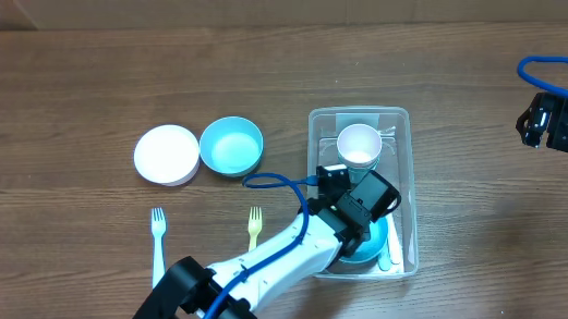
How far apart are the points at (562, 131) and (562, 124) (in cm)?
0.8
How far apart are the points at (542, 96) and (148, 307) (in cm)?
50.9
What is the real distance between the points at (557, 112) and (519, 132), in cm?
7.3
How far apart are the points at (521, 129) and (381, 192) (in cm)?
20.9
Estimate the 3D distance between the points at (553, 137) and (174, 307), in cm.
46.9
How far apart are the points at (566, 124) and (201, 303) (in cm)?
46.9
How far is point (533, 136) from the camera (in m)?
0.63
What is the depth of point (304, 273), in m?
0.57
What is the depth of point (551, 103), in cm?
62.3
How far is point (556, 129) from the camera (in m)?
0.61
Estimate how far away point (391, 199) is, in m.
0.70
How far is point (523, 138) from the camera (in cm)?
63.3
